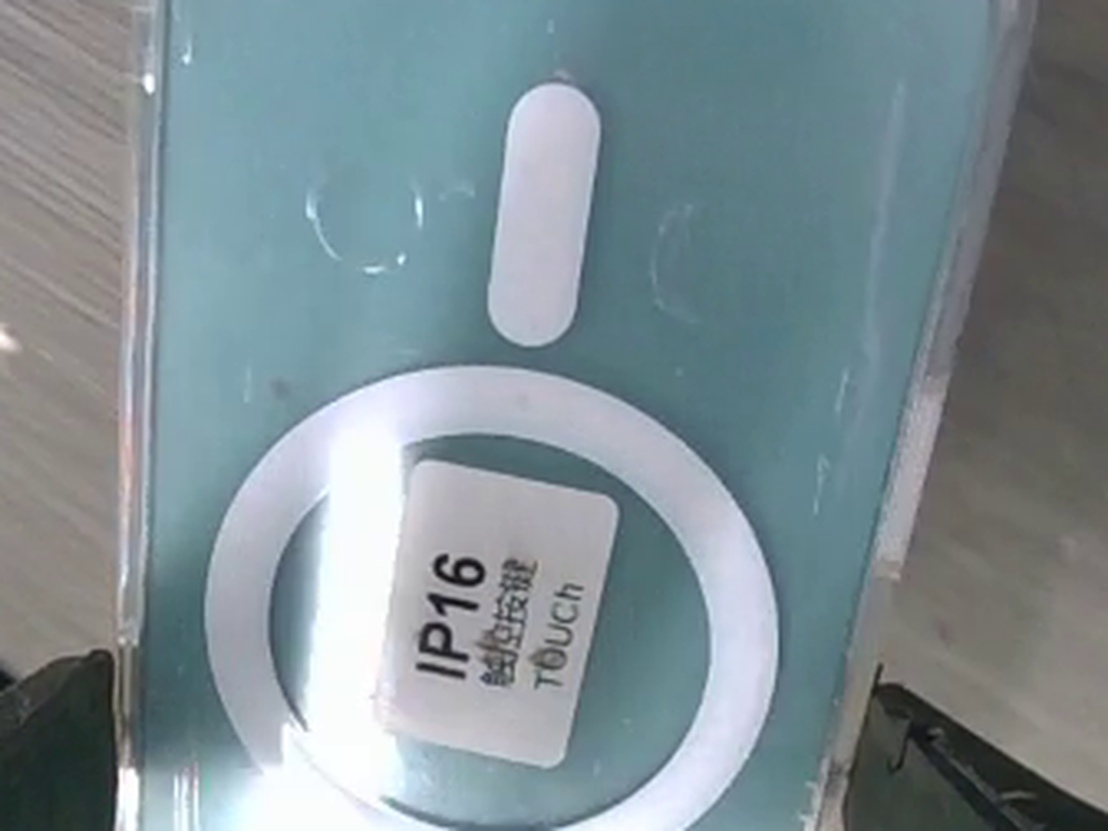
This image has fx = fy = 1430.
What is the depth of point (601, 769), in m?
0.142
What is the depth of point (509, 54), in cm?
11.9
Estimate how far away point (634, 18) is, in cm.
11.7
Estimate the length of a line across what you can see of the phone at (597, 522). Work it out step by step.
True span ≈ 7.3 cm
Opposite edges: (123, 458), (898, 563)
Apparent span = sqrt((898 - 123)^2 + (563 - 458)^2) = 782 px
